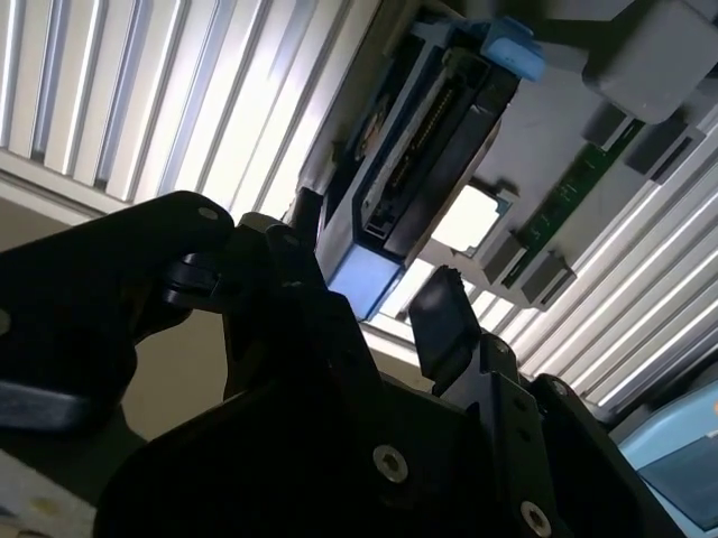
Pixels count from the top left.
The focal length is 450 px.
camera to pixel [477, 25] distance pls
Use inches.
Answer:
5.1
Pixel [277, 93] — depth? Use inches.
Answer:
10.5
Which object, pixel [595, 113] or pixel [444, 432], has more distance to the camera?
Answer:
pixel [595, 113]
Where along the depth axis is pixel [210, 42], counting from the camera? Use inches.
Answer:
9.9
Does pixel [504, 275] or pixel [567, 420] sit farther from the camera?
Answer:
pixel [504, 275]
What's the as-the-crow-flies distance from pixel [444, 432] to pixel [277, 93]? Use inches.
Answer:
9.2
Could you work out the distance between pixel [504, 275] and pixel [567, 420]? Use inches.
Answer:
8.0
